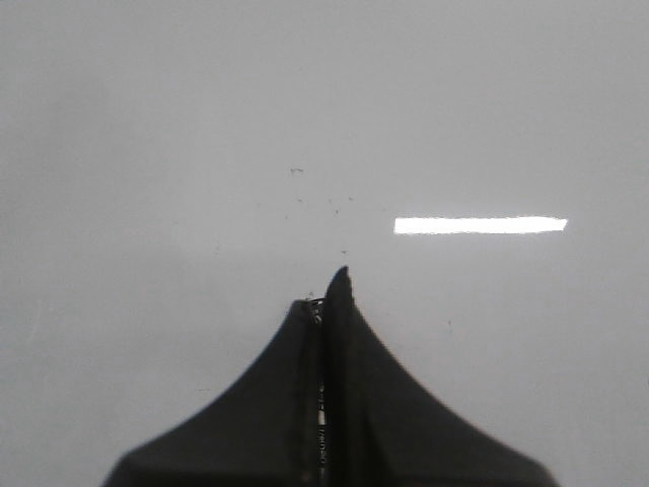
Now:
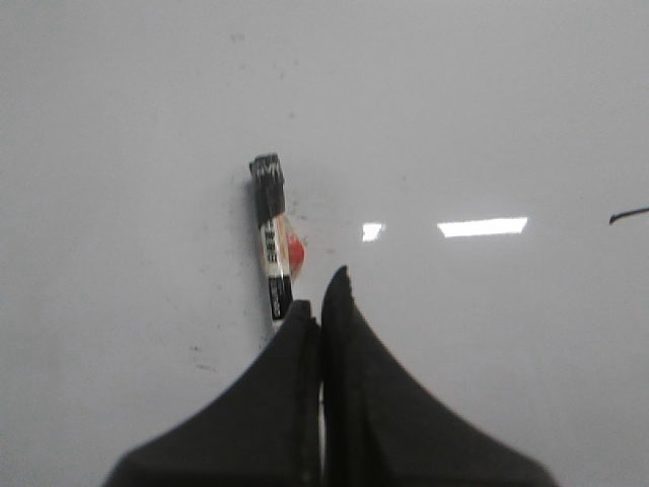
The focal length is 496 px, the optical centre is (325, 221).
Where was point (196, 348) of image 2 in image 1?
hidden
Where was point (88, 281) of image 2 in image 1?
[155, 401]
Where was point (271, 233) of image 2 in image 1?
hidden
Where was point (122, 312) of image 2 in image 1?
hidden
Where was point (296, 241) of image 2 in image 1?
hidden
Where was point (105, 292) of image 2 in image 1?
[169, 412]
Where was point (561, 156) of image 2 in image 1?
[610, 314]
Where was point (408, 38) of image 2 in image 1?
[463, 184]
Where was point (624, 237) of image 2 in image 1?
out of view
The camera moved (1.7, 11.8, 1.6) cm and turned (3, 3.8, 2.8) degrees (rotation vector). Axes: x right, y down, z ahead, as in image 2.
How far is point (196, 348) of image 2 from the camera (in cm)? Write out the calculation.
Same point in image 1: hidden, so can't triangulate
Depth by eye ≈ 33.3 cm
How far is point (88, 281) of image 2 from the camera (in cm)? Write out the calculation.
Same point in image 1: (155, 401)
Lens distortion: small
With the camera's turn undone = (155, 401) rotated by (-3, -3.8, -2.8) degrees = (123, 445)
Disparity in y = 445 - 281 = 164 px
Pixels from centre = 445 - 221 = 224 px
Depth = (focal length * move down - pixels from centre * move ahead) / disparity = (496 * 11.8 - 224 * 1.6) / 164 = (5852.8 - 358.4) / 164 = 5494.4 / 164 = 33.5 cm
